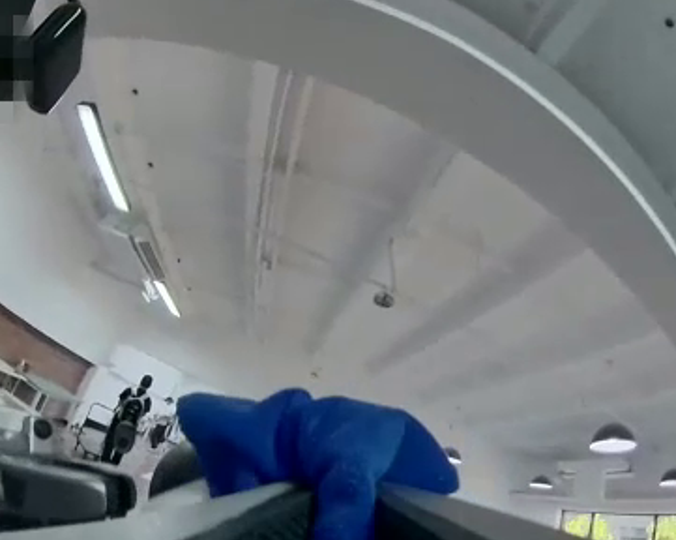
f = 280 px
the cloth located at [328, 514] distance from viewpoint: 0.07 m
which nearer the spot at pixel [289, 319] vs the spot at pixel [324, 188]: the spot at pixel [324, 188]
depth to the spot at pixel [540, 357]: 3.03 m
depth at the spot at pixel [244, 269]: 3.82 m
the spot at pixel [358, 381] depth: 5.13 m
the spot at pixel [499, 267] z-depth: 2.62 m
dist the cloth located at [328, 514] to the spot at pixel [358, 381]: 5.47 m
